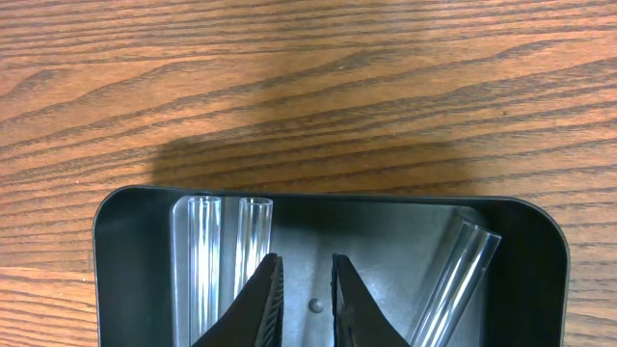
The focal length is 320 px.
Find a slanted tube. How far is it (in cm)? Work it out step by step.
Pixel: (458, 280)
Edges: (438, 283), (471, 297)
Size in the image = √((471 − 438)² + (297 − 283)²) = 36 px
Actual size ≈ 1.7 cm
Distance from the camera = focal length × actual size / size in the image = 320 × 1.7 / 36 = 15.1 cm
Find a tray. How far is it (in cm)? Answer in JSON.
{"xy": [106, 280], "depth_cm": 14.1}
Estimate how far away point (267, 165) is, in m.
0.168
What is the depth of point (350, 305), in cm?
7.3
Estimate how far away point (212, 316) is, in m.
0.177
